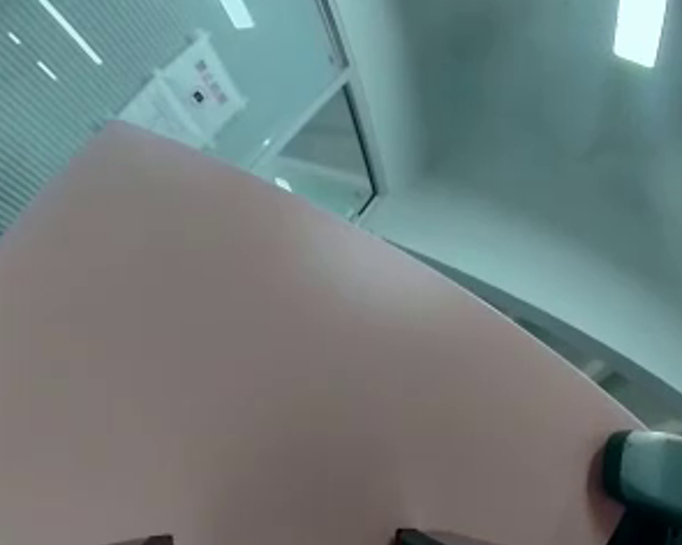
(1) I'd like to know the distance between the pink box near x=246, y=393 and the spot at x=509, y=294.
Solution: 2.32m
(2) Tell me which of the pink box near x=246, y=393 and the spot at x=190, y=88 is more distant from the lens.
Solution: The spot at x=190, y=88
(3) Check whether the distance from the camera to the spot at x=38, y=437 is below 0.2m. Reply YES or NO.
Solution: YES
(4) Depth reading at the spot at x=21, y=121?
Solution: 0.78m
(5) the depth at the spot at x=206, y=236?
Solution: 0.12m
